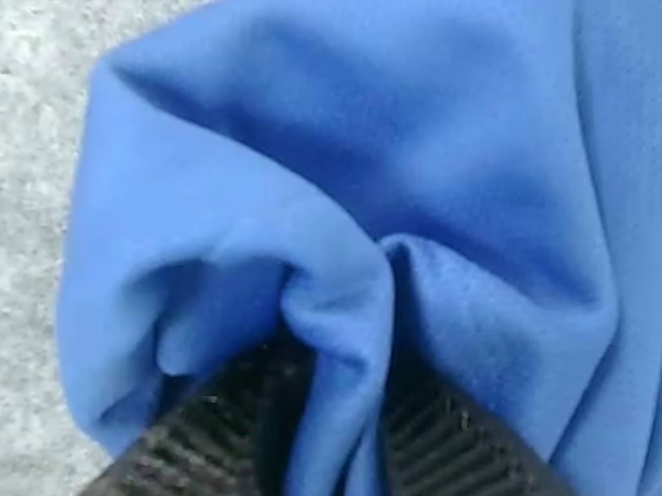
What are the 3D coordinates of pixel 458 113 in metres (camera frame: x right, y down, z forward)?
(0.020, -0.021, 0.115)

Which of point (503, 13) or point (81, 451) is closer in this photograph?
point (503, 13)

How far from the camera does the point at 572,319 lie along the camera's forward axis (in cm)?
11.5

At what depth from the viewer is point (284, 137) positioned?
122 mm

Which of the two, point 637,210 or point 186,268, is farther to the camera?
point 637,210

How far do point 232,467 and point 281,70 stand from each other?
0.061 metres

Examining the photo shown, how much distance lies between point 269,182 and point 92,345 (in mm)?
33

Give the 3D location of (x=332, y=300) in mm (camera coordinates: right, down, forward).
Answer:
(0, 7, 104)

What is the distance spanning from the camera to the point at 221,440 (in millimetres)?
102

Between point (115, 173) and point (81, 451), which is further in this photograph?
point (81, 451)

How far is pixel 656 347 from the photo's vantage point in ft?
0.412

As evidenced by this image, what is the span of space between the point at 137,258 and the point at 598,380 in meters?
0.079

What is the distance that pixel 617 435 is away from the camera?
0.409 ft

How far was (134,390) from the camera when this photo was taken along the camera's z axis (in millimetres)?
113

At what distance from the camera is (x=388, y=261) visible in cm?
11.6

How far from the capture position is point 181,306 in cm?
10.8

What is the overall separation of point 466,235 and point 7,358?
3.44 inches

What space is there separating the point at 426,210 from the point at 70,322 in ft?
0.189

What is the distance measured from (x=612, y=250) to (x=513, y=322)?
0.080 ft

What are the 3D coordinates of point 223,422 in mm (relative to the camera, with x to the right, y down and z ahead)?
(-15, 25, 105)

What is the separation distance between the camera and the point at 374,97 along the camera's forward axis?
11.8 centimetres
